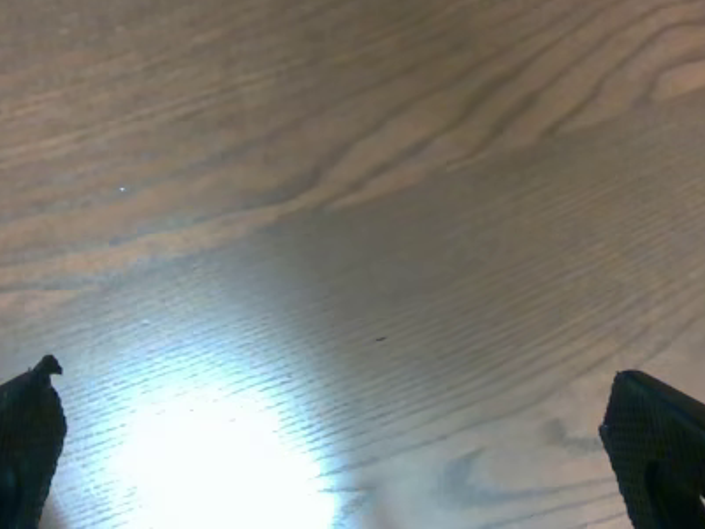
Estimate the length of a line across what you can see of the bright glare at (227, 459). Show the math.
True size ≈ 11.8 cm
Edges: (116, 459), (312, 459)
Size in the image = 312 - 116 = 196 px
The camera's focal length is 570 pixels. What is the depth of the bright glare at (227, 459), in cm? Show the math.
Depth = focal length · true size / size in the image = 570 · 11.8 / 196 = 34.3 cm
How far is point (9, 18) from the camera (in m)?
0.310
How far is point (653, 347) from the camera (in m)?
0.385
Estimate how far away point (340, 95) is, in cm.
34.0
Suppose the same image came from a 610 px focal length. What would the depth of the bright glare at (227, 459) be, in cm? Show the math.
Depth = focal length · true size / size in the image = 610 · 11.8 / 196 = 36.7 cm
